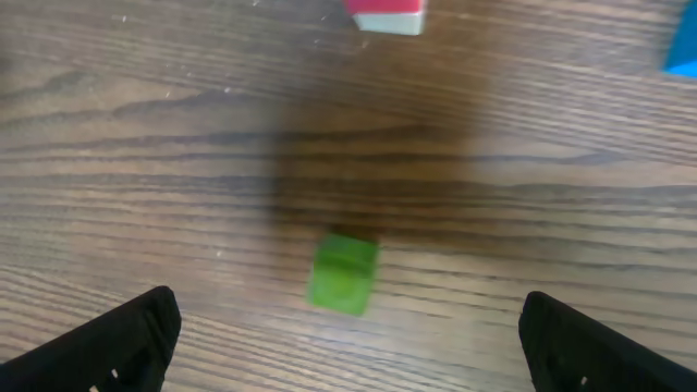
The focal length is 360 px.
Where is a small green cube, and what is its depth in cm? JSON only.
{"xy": [343, 271], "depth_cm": 15.1}
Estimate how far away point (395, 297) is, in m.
0.176
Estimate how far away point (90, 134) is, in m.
0.191
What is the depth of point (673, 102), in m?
0.141
